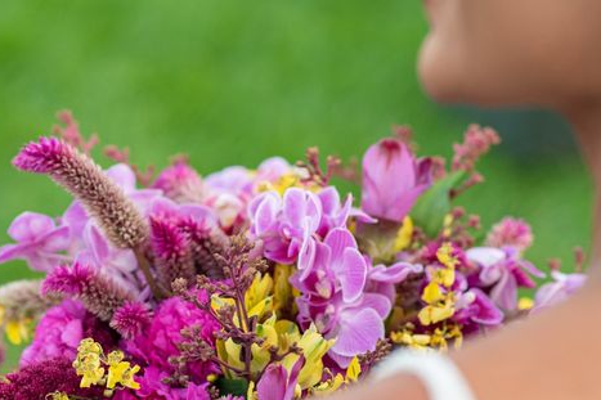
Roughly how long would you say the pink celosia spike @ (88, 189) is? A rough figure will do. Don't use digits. Four inches
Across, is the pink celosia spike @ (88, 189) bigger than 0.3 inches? Yes
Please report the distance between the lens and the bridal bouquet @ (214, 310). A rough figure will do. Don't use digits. Thirty-six inches
